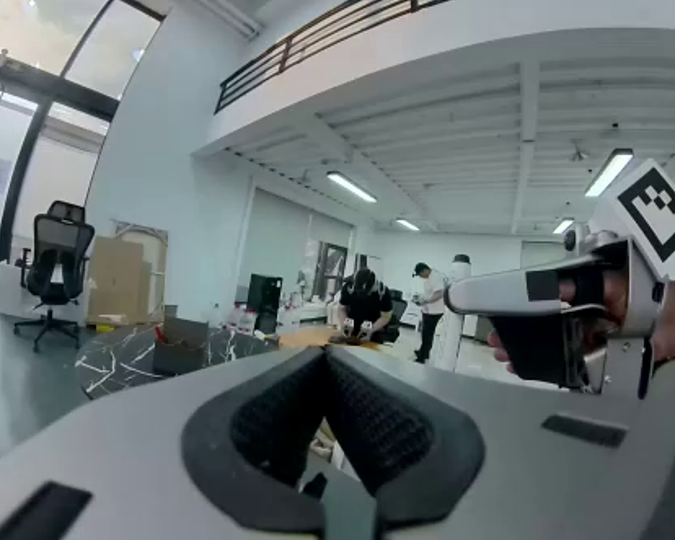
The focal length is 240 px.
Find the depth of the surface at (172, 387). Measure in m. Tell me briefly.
Along the camera's viewing axis, the surface at (172, 387) is 0.07 m out.

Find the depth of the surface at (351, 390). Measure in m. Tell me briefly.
Along the camera's viewing axis, the surface at (351, 390) is 0.10 m out.

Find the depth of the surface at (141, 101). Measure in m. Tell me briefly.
Along the camera's viewing axis, the surface at (141, 101) is 2.22 m out.

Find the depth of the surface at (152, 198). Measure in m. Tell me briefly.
Along the camera's viewing axis, the surface at (152, 198) is 2.68 m out.

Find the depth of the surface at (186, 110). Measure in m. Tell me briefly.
Along the camera's viewing axis, the surface at (186, 110) is 2.74 m out.

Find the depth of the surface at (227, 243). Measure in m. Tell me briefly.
Along the camera's viewing axis, the surface at (227, 243) is 3.79 m out.

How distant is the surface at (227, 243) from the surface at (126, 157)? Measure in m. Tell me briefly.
The Euclidean distance from the surface at (126, 157) to the surface at (227, 243) measures 1.99 m.

